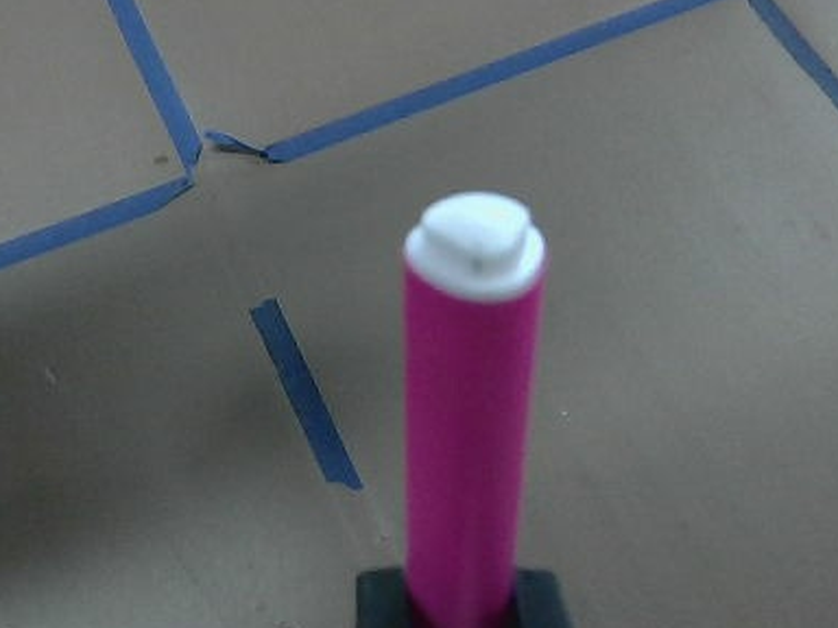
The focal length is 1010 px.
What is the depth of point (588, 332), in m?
0.349
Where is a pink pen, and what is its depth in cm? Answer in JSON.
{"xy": [476, 251], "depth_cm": 10.8}
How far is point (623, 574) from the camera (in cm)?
31.1
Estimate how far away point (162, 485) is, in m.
0.323
